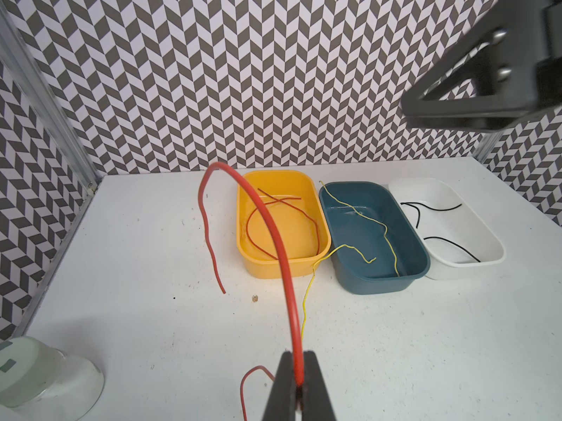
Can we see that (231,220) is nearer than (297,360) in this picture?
No

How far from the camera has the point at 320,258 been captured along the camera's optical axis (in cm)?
40.4

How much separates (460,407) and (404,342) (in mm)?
98

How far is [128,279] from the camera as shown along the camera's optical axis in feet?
1.394

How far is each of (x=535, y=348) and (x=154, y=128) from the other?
877 millimetres

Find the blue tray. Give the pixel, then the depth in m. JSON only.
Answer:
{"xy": [378, 284], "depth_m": 0.383}

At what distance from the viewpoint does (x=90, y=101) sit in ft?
1.820

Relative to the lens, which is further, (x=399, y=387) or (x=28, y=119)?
(x=28, y=119)

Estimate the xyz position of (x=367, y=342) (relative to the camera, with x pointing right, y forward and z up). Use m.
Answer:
(0.139, 0.358, -0.199)

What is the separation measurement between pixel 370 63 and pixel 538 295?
0.598 metres

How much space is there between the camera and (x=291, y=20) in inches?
20.57

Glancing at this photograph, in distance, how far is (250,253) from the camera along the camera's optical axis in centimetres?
47.3

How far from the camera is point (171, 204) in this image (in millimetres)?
580

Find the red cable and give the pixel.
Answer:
(281, 255)

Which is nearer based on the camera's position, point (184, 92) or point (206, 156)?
point (184, 92)

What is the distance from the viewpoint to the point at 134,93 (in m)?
0.559

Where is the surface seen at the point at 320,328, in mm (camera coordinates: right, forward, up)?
(65, 371, -183)

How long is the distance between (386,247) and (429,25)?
0.496 meters

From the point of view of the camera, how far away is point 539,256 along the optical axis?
1.671 ft
